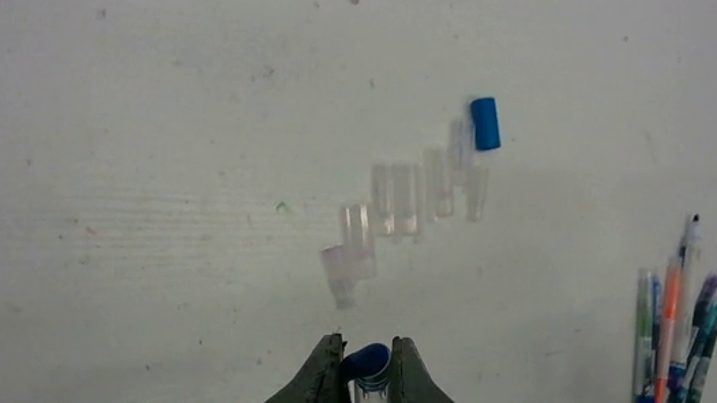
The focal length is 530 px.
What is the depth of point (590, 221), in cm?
39.0
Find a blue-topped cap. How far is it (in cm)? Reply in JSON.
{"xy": [367, 392], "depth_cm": 13.3}
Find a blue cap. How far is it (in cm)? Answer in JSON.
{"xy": [485, 121], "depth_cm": 32.6}
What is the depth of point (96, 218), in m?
0.223
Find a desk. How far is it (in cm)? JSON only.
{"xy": [168, 130], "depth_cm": 23.9}
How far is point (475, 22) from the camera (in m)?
0.340
